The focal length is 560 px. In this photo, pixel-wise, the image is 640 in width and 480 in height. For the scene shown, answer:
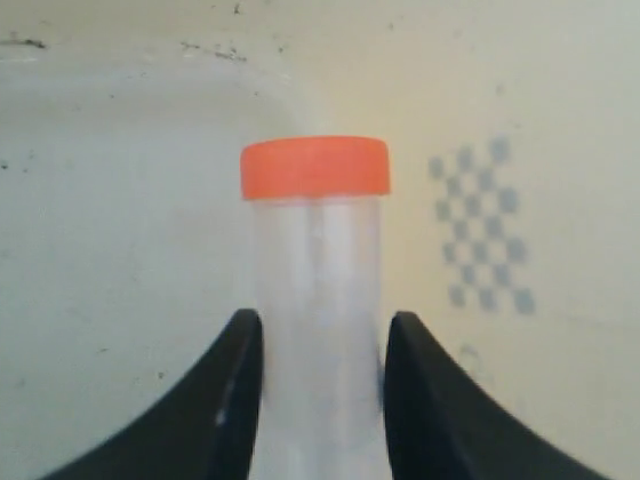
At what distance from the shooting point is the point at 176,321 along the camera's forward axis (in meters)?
0.183

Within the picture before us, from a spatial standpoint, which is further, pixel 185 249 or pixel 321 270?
pixel 185 249

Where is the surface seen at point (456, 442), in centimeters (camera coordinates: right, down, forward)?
(1.7, 2.6, 7.3)

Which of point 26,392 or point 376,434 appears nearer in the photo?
point 376,434

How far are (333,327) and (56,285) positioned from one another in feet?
0.325

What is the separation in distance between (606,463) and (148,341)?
12.8 cm

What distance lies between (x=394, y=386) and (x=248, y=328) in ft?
0.095

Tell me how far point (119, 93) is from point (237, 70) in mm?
39

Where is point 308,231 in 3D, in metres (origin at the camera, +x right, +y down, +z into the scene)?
(-0.002, -0.002, 0.112)

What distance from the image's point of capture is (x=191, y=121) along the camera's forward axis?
0.189 meters

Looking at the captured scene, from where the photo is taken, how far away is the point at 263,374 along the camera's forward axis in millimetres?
113

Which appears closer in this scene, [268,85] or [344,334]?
[344,334]

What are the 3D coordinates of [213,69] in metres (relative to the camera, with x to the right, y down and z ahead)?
(-0.036, -0.058, 0.189)

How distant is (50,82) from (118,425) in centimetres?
10.7

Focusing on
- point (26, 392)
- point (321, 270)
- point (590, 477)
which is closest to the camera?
point (590, 477)

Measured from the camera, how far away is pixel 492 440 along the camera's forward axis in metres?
0.074

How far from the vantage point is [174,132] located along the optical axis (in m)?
0.187

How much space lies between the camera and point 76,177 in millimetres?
176

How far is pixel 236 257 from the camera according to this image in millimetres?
190

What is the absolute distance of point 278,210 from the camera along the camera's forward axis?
11.3cm

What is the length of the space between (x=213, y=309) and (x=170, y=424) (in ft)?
0.365

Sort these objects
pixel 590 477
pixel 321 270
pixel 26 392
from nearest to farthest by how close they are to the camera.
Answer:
pixel 590 477 < pixel 321 270 < pixel 26 392

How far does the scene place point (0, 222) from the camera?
168 millimetres
